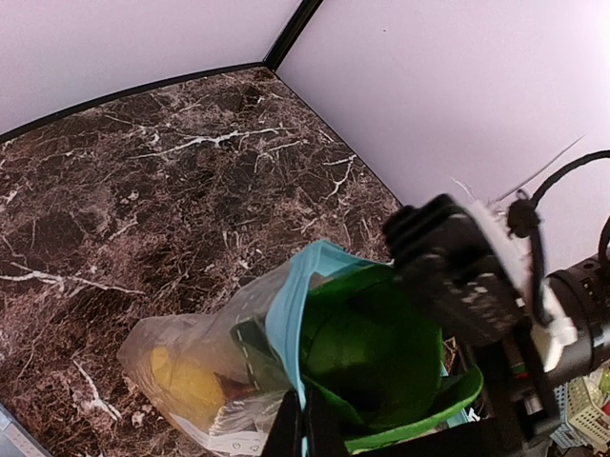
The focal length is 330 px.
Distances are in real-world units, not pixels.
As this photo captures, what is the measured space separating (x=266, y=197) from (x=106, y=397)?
0.342 meters

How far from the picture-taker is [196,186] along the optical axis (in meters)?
0.427

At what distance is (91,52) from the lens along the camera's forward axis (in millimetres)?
345

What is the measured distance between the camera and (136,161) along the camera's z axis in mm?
394

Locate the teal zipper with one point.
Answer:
(287, 325)

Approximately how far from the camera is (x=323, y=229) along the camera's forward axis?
510mm

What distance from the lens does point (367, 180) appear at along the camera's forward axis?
64.9 cm

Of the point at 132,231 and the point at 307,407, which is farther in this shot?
the point at 132,231

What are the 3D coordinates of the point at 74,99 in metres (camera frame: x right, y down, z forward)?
(-0.330, -0.193, 0.381)

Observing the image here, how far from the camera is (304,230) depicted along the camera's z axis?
48.9 cm

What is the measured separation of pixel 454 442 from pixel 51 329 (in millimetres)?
336

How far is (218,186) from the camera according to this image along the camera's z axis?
0.446 meters

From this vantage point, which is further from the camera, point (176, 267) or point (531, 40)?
point (531, 40)

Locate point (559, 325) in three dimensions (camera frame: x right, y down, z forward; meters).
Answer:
(0.118, 0.043, 0.110)

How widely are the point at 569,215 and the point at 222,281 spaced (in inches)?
27.05

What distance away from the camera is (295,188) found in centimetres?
52.5

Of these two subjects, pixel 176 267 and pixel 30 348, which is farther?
pixel 176 267

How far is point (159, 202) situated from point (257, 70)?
42.7cm
